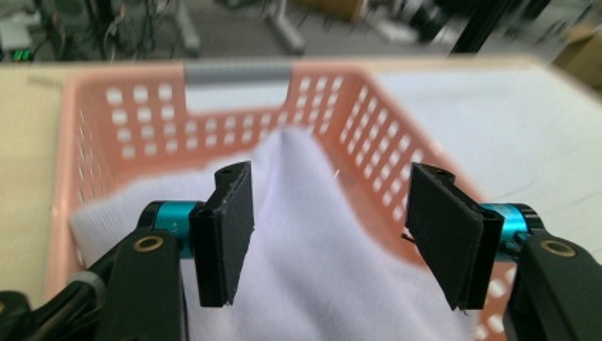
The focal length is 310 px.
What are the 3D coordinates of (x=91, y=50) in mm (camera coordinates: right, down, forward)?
(-834, -475, 1220)

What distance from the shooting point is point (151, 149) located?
0.240 metres

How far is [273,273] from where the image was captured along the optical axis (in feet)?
0.673

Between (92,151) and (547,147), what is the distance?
50.8 centimetres

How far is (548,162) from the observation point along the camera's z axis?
38.2cm

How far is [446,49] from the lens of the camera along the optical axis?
2.317 m

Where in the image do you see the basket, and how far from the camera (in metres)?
(234,76), 0.222 metres

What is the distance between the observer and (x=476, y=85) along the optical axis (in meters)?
0.491

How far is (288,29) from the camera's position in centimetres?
182.1

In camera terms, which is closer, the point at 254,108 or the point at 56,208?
the point at 56,208

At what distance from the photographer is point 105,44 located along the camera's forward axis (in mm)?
1258

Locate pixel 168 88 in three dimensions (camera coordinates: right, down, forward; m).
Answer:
(-0.092, -0.056, 0.213)

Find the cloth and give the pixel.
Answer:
(313, 235)

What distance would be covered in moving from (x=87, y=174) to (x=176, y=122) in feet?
0.244

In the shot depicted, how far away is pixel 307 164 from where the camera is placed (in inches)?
10.18

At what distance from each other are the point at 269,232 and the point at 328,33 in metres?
2.079

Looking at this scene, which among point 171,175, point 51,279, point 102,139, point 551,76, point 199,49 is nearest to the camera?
point 51,279

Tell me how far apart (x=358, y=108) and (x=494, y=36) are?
330.3 cm

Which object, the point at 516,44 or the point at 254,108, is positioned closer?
the point at 254,108
